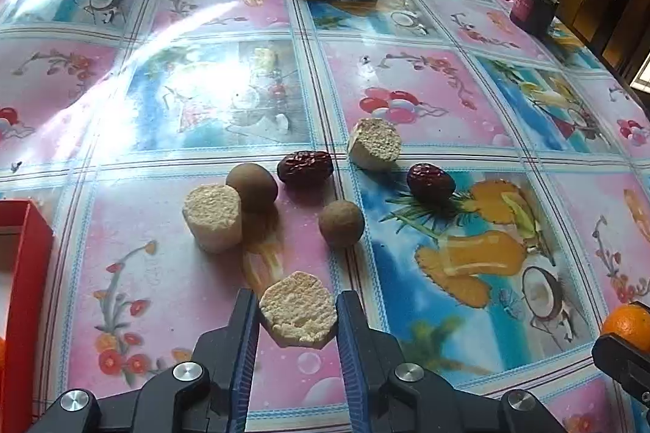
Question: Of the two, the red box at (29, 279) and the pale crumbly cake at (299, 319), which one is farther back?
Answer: The red box lies farther out.

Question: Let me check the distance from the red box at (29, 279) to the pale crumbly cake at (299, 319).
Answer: ~13.0 centimeters

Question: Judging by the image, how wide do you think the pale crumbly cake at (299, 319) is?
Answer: That'd be about 2.3 centimeters.

